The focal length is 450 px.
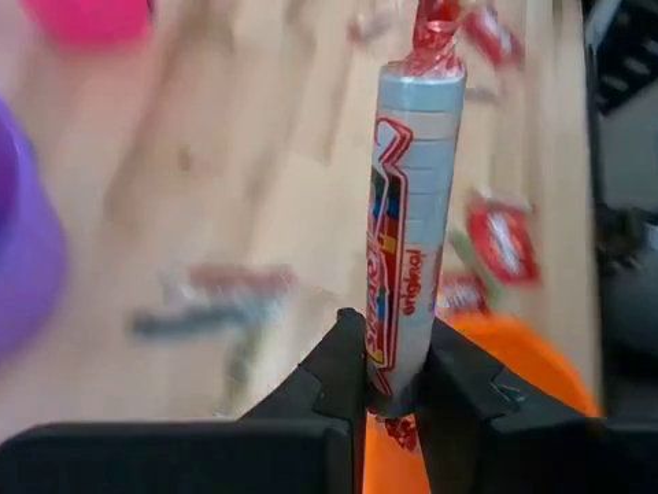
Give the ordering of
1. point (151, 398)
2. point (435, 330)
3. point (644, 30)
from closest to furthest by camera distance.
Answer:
1. point (435, 330)
2. point (151, 398)
3. point (644, 30)

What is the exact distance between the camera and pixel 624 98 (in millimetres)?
790

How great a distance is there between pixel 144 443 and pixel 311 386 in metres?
0.035

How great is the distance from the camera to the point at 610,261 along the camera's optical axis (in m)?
0.480

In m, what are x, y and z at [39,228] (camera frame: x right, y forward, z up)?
(-0.160, 0.250, 0.010)

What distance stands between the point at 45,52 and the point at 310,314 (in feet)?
1.086

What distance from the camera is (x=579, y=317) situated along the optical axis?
1.479ft

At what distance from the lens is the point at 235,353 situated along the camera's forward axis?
0.357m

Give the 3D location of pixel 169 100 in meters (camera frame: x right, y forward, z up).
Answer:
(-0.148, 0.419, 0.136)

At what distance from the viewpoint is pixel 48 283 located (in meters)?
0.288

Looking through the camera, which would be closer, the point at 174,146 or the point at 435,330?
the point at 435,330

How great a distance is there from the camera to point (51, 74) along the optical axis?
399 millimetres

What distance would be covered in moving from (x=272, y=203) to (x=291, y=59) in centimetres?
17.1

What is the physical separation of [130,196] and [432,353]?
35.7 cm

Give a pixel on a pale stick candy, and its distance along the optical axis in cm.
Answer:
[406, 206], 6.9 cm

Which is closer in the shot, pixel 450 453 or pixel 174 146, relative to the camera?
pixel 450 453

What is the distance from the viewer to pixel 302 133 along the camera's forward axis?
444 mm

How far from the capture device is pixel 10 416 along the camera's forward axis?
308 millimetres
